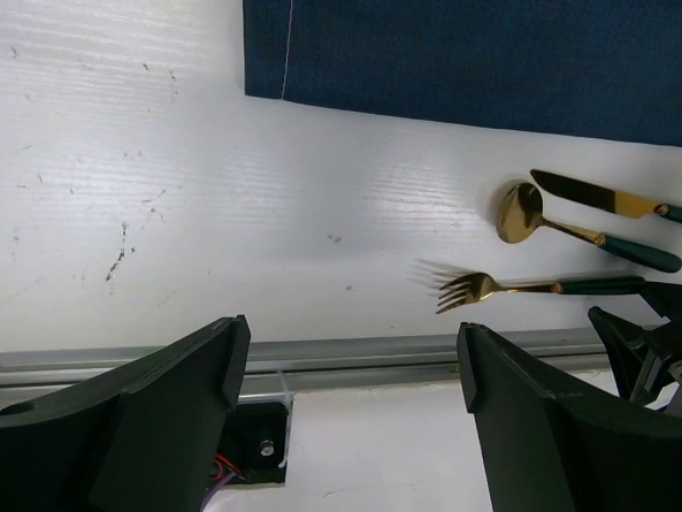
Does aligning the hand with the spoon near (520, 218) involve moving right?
yes
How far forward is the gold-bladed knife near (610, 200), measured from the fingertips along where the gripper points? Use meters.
about 0.160 m
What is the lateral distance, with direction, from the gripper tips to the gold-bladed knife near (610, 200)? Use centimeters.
right 17.3 cm
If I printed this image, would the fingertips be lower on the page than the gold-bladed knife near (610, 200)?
yes
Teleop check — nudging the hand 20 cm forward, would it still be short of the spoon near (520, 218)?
no
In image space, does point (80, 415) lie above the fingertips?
no
